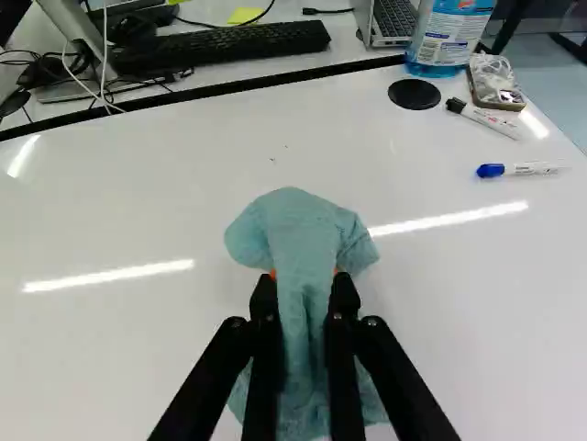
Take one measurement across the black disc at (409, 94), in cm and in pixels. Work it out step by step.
Physical size ≈ 8.9 cm
Edge pixels: (388, 94), (440, 94)
Size in pixels = 440 - 388 = 52 px
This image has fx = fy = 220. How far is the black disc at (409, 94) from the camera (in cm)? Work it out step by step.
Depth = focal length · physical size / size in pixels = 220 · 8.9 / 52 = 37.7 cm
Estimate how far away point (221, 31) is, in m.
0.46
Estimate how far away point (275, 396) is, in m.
0.09
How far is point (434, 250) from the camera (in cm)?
24.7
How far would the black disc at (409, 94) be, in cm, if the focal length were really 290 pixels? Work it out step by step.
Depth = focal length · physical size / size in pixels = 290 · 8.9 / 52 = 49.6 cm
